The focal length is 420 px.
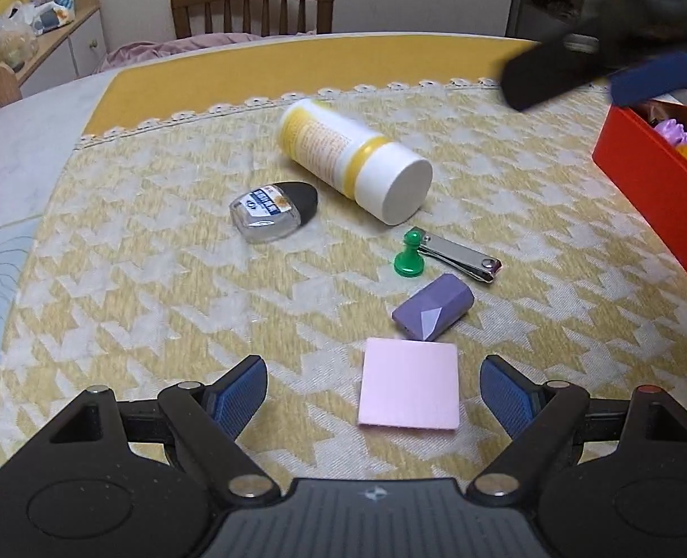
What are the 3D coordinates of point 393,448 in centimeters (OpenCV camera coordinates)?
(2.0, 7.0, 16.2)

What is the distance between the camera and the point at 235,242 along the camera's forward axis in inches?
9.41

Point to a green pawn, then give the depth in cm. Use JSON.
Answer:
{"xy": [408, 254], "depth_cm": 22.0}

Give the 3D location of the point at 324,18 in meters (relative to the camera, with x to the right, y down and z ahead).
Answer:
(-0.053, -0.606, 0.848)

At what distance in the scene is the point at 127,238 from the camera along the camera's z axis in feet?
0.793

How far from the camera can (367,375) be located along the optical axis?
0.567ft

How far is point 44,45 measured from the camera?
0.548 metres

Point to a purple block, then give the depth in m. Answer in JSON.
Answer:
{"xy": [433, 307], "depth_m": 0.192}

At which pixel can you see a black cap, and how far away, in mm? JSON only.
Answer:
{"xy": [302, 199], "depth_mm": 246}

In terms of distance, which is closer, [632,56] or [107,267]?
[632,56]

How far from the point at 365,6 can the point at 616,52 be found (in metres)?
1.198

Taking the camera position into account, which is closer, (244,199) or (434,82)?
(244,199)

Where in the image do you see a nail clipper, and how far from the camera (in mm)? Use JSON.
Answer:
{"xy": [460, 260], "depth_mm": 220}

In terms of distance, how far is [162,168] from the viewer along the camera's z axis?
0.949 feet

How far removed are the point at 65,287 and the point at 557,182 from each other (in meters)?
0.347

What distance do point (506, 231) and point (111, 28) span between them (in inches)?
45.29

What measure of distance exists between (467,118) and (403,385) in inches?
10.53

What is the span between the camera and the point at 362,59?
1.395 ft

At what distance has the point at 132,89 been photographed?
1.293ft

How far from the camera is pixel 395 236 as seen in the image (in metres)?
0.243
